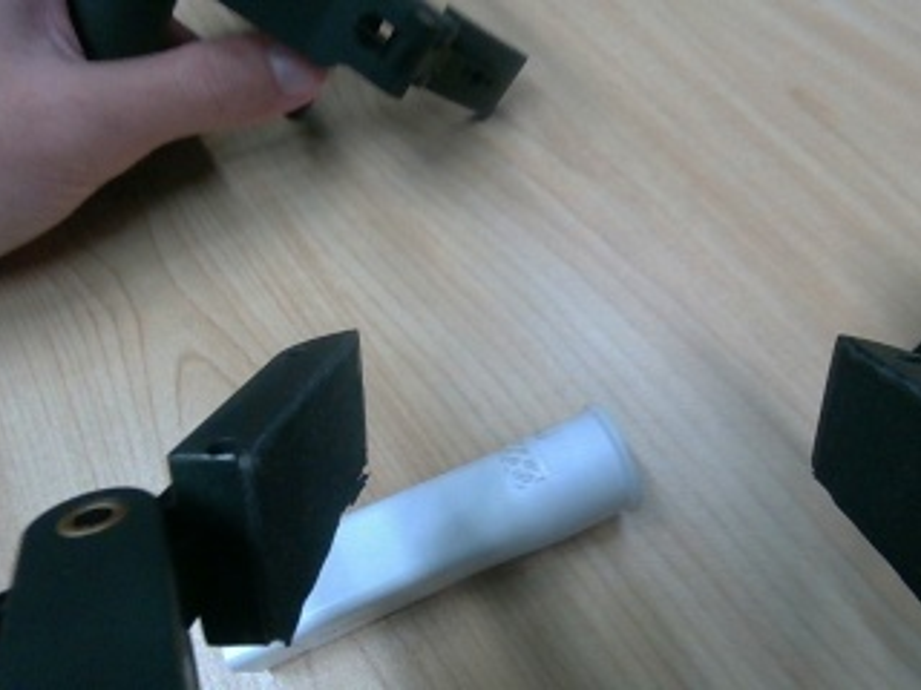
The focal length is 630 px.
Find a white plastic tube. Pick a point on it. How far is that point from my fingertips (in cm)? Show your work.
Where the fingertips would meet: at (578, 380), depth ~ 11.2 cm
White plastic tube: at (536, 493), depth ~ 13.3 cm
Ahead = object depth - fingertip depth = 13.3 - 11.2 = 2.1 cm
Right of the fingertips ~ -0.7 cm
Down from the fingertips ~ 2.5 cm
Distance = sqrt(ahead**2 + right**2 + down**2) = sqrt(2.1**2 + (-0.7)**2 + 2.5**2) = 3.3 cm
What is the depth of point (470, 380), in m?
0.169
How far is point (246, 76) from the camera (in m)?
0.160
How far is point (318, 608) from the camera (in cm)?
12.4
